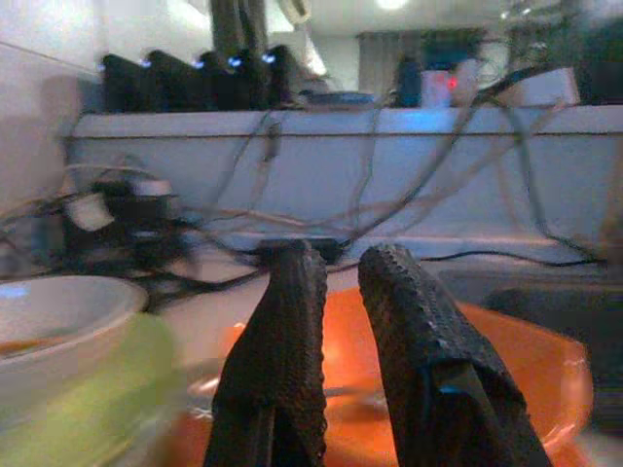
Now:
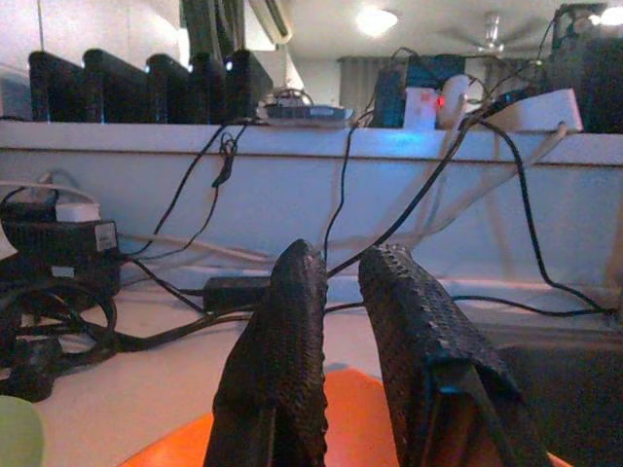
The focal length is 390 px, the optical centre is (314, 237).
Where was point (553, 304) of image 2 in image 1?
[553, 255]
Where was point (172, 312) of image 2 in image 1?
[234, 266]
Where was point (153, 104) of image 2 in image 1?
[204, 94]
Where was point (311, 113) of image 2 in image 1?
[342, 99]
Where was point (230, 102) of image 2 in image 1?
[271, 90]
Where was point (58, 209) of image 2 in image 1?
[138, 186]
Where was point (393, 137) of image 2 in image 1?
[413, 116]
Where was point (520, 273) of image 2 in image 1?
[525, 229]
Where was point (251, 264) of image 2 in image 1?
[294, 228]
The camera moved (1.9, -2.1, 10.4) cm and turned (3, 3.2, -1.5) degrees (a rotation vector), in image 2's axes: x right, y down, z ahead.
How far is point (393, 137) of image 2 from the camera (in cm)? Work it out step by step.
Match in image 1: (413, 116)
Lens distortion: small
Without the rotation = (413, 116) rotated by (-3, -3.2, 1.5) degrees = (392, 142)
Parallax in y = 142 - 137 = 5 px, too small to triangulate
Estimated depth ≈ 49.7 cm
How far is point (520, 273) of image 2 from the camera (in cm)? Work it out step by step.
Match in image 1: (525, 229)
Lens distortion: small
Without the rotation = (525, 229) rotated by (-3, -3.2, 1.5) degrees = (498, 254)
Parallax in x = 498 - 520 = -22 px
Pixels from centre = 498 - 314 = 184 px
Depth = (focal length × move right - pixels from centre × move ahead) / parallax = (390 × 1.9 - 184 × 10.4) / (-22) = (741 - 1913.6) / (-22) = -1172.6 / (-22) = 53.3 cm
